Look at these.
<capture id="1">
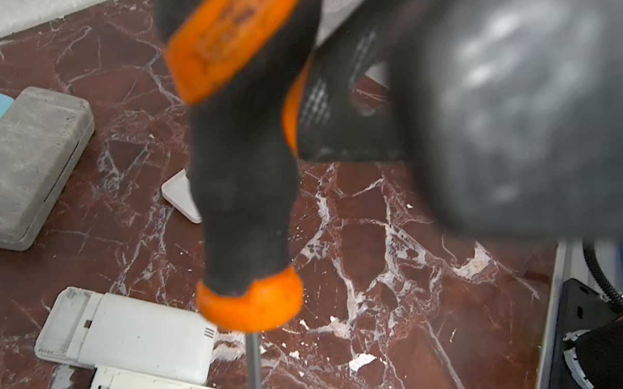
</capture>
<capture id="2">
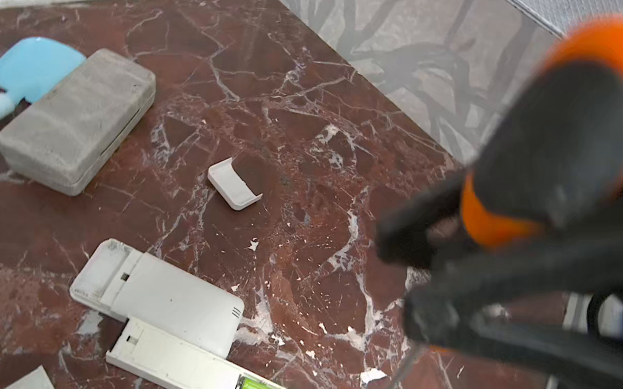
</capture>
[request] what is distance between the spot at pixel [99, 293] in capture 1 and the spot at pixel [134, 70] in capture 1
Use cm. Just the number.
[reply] 29.8
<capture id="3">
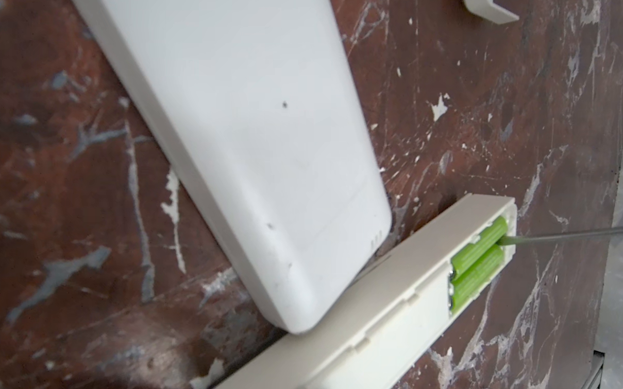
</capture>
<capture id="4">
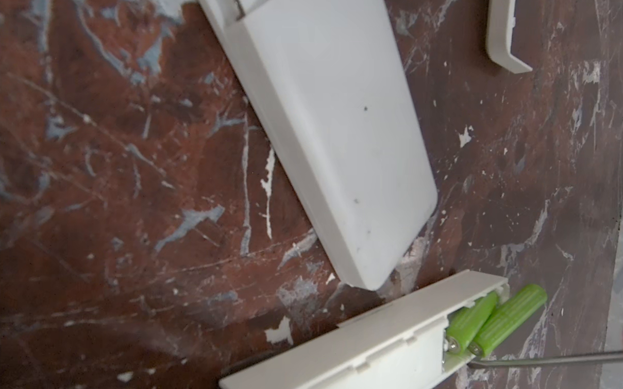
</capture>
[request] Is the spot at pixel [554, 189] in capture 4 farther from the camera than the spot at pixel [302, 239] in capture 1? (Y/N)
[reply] N
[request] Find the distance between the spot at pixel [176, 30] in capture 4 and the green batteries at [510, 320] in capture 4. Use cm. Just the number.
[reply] 17.2
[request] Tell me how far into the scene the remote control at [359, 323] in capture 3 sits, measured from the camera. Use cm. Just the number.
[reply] 10.3
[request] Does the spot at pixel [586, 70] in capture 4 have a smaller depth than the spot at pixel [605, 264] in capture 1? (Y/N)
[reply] Y
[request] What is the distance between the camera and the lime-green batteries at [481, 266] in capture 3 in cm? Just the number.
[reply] 15.3
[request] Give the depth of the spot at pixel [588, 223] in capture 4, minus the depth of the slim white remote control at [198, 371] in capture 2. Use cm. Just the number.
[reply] 14.6
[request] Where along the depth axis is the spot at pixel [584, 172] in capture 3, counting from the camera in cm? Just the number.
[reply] 34.6
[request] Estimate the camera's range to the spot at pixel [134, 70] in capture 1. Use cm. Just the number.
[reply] 44.9
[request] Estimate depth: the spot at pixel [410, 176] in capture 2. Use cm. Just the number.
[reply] 53.5
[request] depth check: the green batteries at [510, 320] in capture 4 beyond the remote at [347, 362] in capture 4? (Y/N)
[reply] Y
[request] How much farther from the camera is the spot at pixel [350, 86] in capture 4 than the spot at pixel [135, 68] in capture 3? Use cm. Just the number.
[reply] 4.4
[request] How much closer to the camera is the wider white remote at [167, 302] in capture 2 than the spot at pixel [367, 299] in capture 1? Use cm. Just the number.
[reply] 9.5
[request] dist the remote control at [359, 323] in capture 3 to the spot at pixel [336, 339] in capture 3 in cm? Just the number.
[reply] 0.9
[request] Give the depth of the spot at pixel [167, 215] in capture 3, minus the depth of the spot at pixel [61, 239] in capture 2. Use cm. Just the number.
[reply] -18.0
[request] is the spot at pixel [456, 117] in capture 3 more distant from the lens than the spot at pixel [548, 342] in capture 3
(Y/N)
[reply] N
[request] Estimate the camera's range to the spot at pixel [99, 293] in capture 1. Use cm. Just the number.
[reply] 26.8
